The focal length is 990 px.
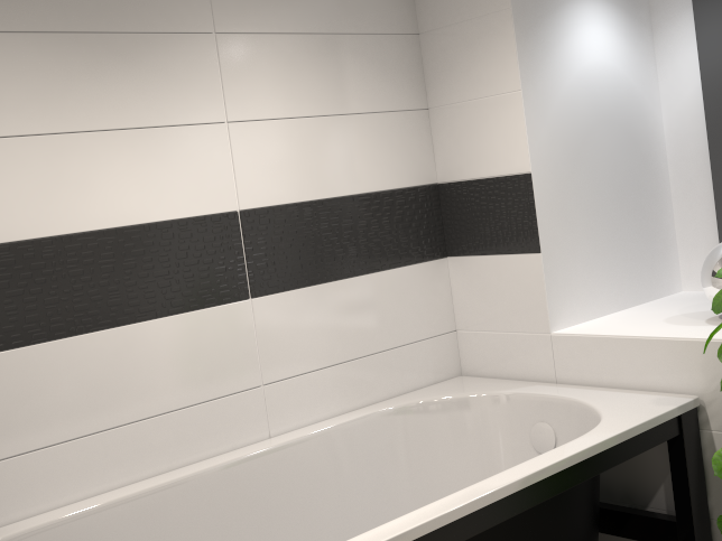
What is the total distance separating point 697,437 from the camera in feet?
9.82

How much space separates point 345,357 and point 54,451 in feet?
3.42

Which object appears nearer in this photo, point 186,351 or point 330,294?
point 186,351

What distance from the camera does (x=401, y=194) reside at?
3586 mm

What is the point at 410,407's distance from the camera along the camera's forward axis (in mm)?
3431

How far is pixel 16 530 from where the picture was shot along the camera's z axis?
102 inches

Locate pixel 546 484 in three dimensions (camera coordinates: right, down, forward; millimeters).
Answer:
(473, 545, 2543)

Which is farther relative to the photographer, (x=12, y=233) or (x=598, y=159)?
(x=598, y=159)

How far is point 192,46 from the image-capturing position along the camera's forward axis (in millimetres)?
3031

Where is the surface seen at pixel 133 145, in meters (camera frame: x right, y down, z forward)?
(-0.66, -0.37, 2.90)

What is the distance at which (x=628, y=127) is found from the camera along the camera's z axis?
3.74m

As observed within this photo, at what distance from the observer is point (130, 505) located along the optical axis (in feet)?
9.12

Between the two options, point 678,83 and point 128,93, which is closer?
point 128,93

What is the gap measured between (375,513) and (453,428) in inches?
15.6

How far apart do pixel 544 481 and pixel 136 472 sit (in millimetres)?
1167

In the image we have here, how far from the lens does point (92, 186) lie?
282cm

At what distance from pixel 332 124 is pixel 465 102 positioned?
1.67ft

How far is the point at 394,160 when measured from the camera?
11.7 feet

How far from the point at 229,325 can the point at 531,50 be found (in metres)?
1.39

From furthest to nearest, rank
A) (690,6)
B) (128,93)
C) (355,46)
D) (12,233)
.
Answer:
(690,6) > (355,46) > (128,93) > (12,233)

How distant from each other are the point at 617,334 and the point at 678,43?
129cm

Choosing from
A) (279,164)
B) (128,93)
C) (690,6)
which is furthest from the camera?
(690,6)

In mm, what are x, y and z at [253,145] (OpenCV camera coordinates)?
(-342, -402, 3173)
